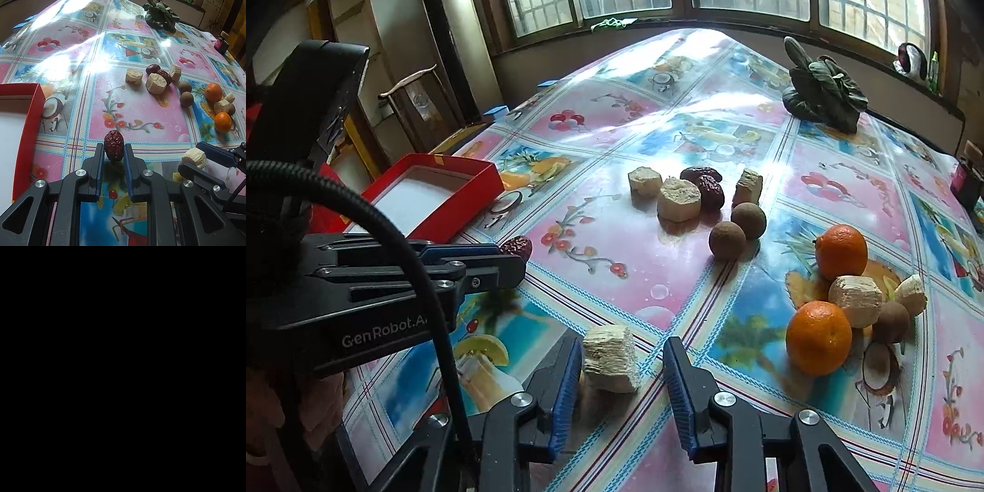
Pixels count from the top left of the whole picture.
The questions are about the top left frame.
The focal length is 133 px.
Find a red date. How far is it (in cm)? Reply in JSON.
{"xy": [113, 148], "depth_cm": 11.5}
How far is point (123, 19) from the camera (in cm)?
33.0
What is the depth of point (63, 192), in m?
0.06
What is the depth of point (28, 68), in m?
0.19
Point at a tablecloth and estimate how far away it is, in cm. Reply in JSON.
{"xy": [136, 105], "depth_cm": 17.1}
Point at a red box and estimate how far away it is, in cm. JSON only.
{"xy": [28, 126], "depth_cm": 11.0}
